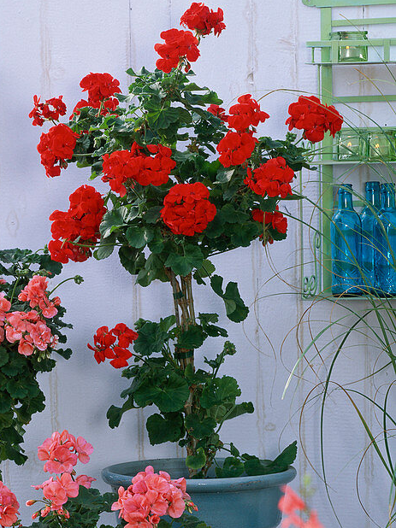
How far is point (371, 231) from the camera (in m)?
5.453
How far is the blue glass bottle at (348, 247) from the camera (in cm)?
550.0
